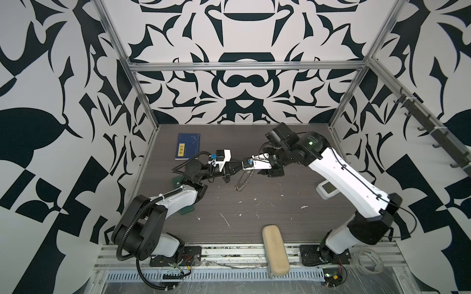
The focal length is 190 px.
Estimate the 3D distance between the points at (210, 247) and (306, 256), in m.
0.394
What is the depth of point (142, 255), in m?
0.434
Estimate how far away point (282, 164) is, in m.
0.579
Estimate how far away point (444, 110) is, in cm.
60.6
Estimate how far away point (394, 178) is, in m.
0.790
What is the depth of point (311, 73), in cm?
100.5
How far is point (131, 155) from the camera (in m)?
1.001
